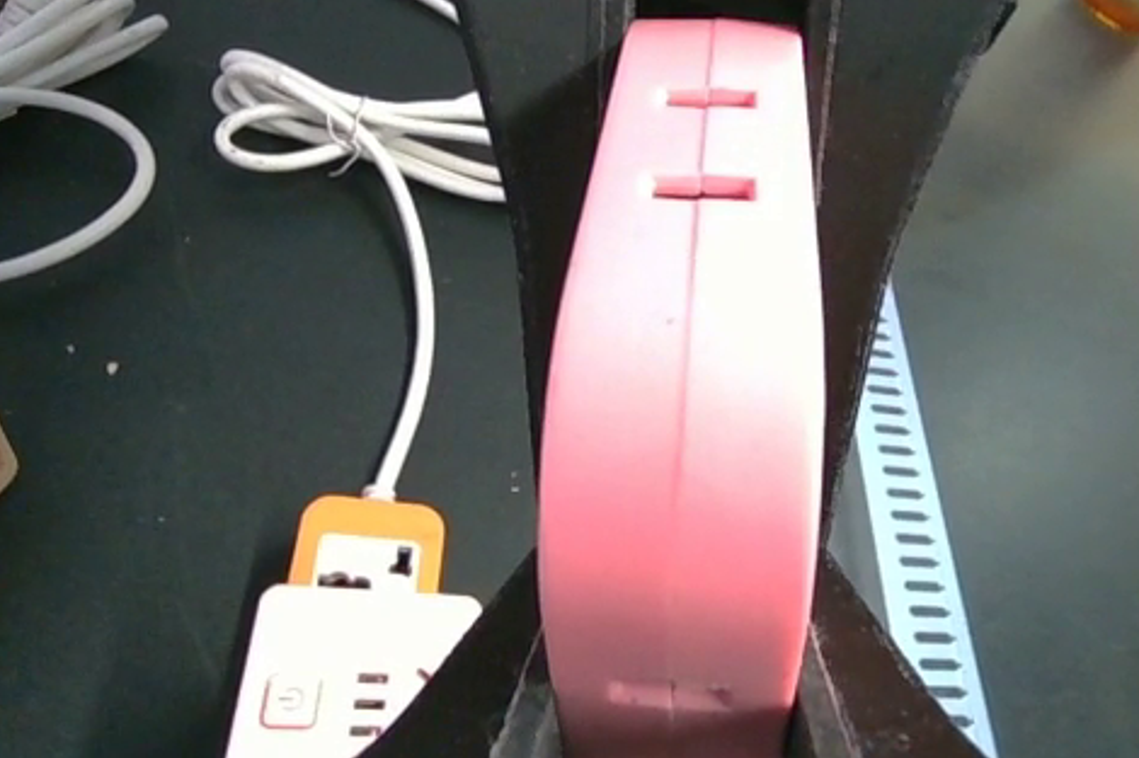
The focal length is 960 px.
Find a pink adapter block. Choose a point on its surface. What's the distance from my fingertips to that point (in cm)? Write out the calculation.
Where the fingertips would meet: at (676, 594), depth: about 9.6 cm
Pink adapter block: at (679, 495), depth: about 6.4 cm
Ahead = object depth - fingertip depth = 6.4 - 9.6 = -3.2 cm
Right of the fingertips: about 0.0 cm
Down from the fingertips: about -1.8 cm
Total distance = sqrt(ahead^2 + right^2 + down^2) = sqrt((-3.2)^2 + 0.0^2 + (-1.8)^2) = 3.7 cm
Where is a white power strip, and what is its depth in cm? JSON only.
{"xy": [345, 657], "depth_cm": 24.7}
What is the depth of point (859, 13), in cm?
8.6
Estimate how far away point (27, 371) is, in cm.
35.5
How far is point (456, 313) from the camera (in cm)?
42.9
